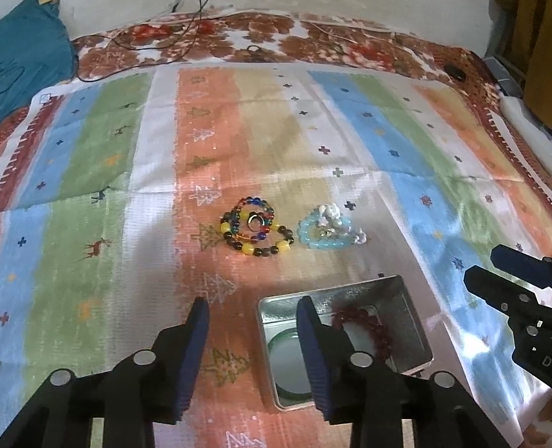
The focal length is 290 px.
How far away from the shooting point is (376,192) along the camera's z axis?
401 mm

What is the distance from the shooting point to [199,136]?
43.5 cm

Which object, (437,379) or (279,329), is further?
(279,329)

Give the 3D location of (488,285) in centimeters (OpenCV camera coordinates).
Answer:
(12.9, 3.5, 13.6)

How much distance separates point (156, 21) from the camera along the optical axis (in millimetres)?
709

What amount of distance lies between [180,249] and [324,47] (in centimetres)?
75.9

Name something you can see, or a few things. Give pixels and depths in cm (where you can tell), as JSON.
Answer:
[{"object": "multicoloured bead bracelet", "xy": [254, 231]}, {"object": "teal shirt", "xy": [14, 63]}, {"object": "red bead bracelet", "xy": [369, 325]}, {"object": "striped cloth", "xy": [84, 227], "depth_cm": 30.5}, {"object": "floral bedspread", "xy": [294, 40], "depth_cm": 73.8}, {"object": "silver metal tin", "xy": [401, 297], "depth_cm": 24.6}]

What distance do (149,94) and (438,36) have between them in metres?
1.156

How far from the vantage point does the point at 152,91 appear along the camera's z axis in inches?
19.96

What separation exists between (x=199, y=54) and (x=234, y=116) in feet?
1.082

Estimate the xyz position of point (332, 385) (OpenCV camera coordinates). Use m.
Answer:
(0.016, 0.043, 0.068)

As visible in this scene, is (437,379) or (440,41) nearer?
(437,379)

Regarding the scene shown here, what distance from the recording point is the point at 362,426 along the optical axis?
2.03 inches

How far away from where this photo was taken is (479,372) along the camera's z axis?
9.62 inches

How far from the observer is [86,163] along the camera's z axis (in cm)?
37.3

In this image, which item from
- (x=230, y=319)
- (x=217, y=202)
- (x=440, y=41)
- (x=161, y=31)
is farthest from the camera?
(x=440, y=41)

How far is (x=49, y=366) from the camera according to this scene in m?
0.195

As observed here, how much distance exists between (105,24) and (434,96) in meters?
1.086
